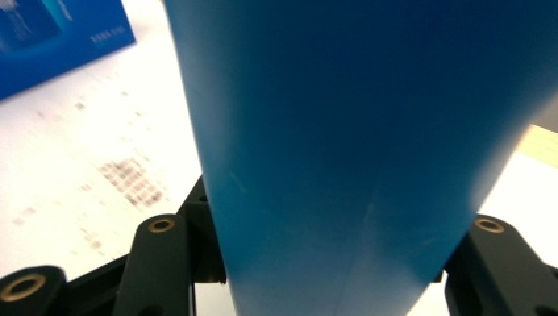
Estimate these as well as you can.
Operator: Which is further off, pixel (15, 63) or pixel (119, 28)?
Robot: pixel (119, 28)
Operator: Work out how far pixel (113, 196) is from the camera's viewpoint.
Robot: 25.5 cm
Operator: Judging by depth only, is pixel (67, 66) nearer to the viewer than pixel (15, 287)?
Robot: no
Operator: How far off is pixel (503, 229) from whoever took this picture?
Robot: 7.2 cm
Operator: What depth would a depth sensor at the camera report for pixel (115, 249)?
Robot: 22.3 cm
